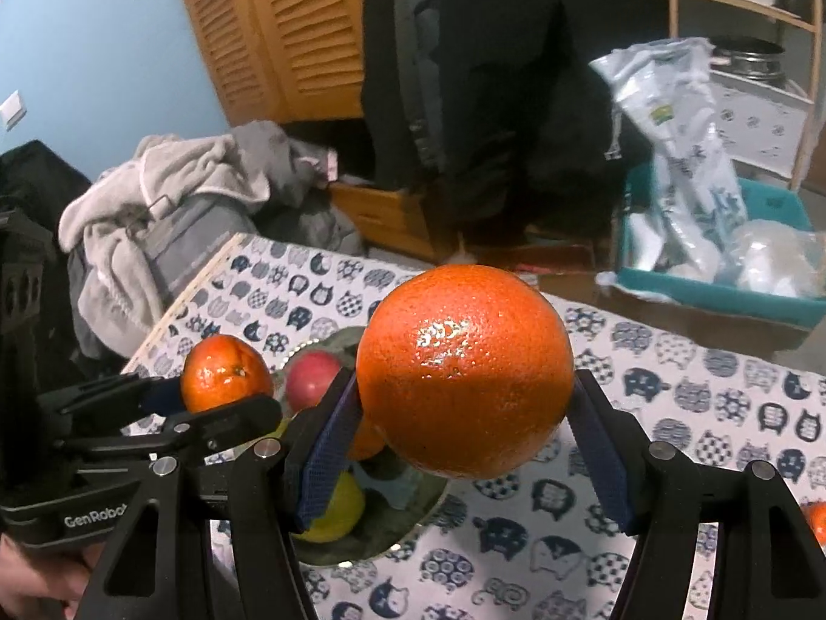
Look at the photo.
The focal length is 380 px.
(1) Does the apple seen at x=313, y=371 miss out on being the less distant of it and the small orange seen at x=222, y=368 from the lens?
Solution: yes
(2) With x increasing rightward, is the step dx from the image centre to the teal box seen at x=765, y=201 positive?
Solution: yes
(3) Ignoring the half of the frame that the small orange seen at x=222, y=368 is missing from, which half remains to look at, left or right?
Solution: left
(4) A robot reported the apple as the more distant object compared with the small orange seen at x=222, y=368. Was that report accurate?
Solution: yes
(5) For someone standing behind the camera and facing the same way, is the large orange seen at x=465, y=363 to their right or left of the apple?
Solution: right
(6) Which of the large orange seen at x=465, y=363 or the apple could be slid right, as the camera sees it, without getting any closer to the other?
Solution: the large orange
